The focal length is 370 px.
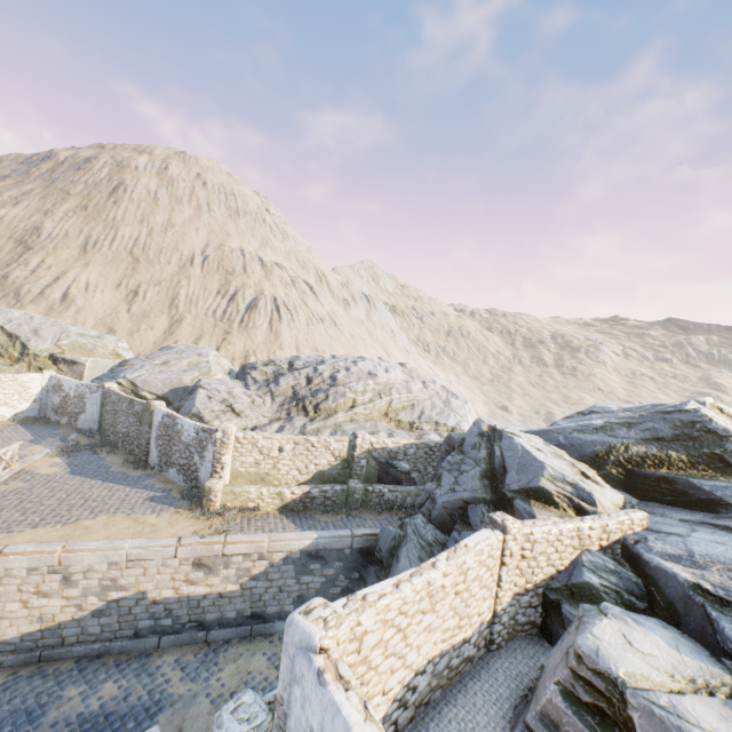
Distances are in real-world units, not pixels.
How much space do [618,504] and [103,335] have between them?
119 feet

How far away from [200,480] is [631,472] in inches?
698

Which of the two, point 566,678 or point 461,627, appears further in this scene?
point 461,627

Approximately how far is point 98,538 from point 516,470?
14.2m

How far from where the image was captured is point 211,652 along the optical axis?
39.2 ft

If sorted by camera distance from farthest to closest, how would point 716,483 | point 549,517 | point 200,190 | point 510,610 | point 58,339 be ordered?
point 200,190
point 58,339
point 716,483
point 549,517
point 510,610

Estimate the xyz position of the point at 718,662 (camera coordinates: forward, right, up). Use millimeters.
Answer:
(7117, 6861, -5772)

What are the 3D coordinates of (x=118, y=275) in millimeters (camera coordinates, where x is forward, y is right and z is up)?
(52250, -35350, 12981)

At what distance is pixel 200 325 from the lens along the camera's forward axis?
162 ft

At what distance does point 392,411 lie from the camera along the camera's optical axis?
79.8ft

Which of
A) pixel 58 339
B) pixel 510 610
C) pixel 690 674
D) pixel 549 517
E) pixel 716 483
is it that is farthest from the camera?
pixel 58 339

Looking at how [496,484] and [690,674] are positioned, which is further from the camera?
[496,484]

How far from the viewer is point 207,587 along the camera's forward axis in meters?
12.3

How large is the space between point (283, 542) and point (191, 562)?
117 inches

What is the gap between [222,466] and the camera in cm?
1520

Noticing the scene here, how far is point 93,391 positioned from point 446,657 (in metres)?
24.6

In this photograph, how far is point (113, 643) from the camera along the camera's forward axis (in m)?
11.5

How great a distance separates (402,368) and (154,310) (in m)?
37.6

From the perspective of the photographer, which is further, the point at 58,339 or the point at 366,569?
the point at 58,339

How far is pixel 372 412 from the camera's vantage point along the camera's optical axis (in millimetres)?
23453

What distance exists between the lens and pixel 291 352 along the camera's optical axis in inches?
1996

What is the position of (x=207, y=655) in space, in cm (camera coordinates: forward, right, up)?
(1180, -511, -935)

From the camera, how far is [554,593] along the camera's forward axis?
32.5ft
